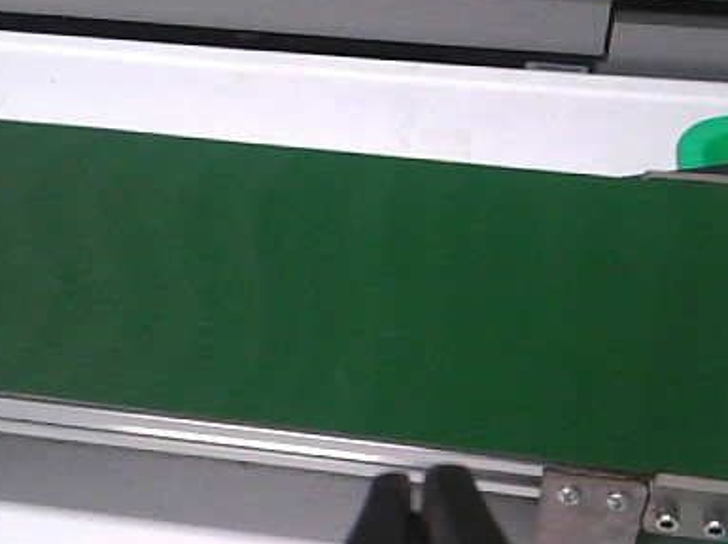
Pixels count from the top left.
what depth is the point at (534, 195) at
The point at (534, 195) sits about 38.2 cm away.
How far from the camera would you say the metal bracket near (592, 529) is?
Somewhere near 30.4 cm.
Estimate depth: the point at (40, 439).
About 33.2 cm.
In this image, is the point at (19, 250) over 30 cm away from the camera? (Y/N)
Y
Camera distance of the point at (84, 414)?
Roughly 31.6 cm from the viewpoint.
